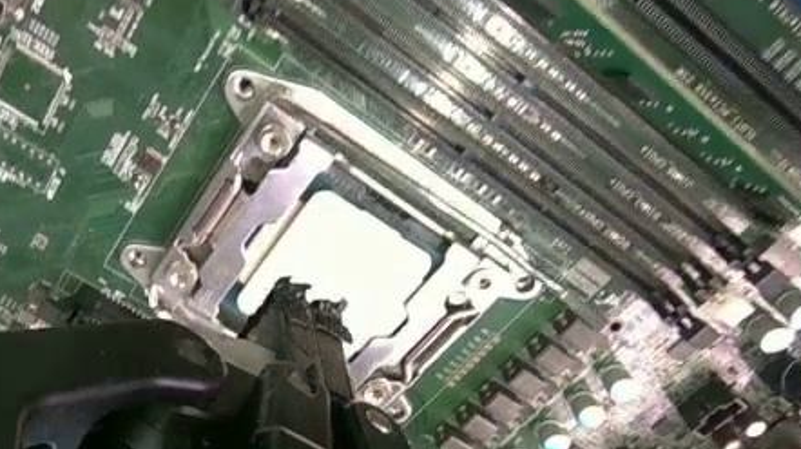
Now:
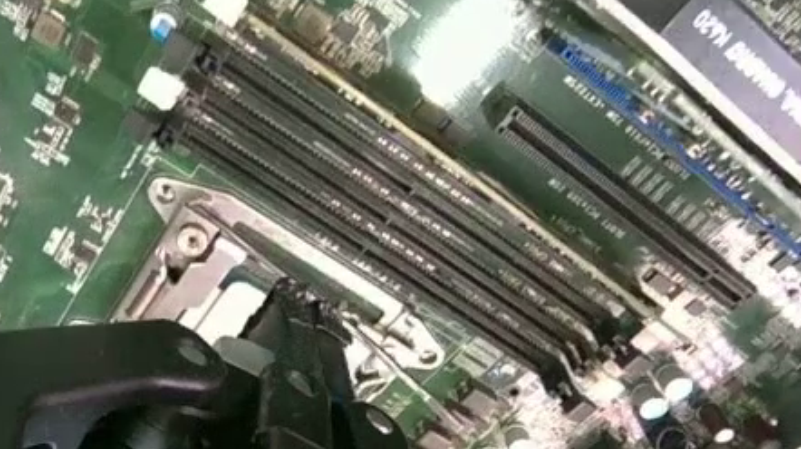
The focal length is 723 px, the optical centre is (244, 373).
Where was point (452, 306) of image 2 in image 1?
[558, 221]
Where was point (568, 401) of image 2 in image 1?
[685, 329]
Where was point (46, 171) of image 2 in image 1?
[110, 64]
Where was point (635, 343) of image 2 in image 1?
[766, 258]
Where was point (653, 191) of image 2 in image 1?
[796, 78]
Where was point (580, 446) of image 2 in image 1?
[685, 390]
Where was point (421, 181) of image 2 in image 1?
[534, 71]
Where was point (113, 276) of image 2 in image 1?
[177, 191]
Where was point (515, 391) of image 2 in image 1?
[617, 326]
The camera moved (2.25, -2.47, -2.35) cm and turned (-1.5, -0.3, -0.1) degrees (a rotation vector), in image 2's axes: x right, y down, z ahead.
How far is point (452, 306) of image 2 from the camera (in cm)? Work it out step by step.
Match in image 1: (558, 221)
Lens distortion: small
Corrected for the turn = (558, 221) rotated by (1.5, 0.3, 0.1) degrees = (565, 201)
Disparity in x = 565 - 452 = 113 px
Pixels from centre = 565 - 244 = 321 px
Depth = (focal length × move right - pixels from centre × move ahead) / disparity = (723 × 2.25 - 321 × (-2.35)) / 113 = (1626.75 - (-754.35)) / 113 = 2381.1 / 113 = 21.1 cm
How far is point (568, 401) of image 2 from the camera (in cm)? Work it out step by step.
Match in image 1: (685, 329)
Lens distortion: small
Corrected for the turn = (685, 329) rotated by (1.5, 0.3, 0.1) degrees = (691, 311)
Disparity in x = 691 - 568 = 123 px
Pixels from centre = 691 - 244 = 447 px
Depth = (focal length × move right - pixels from centre × move ahead) / disparity = (723 × 2.25 - 447 × (-2.35)) / 123 = (1626.75 - (-1050.45)) / 123 = 2677.2 / 123 = 21.8 cm
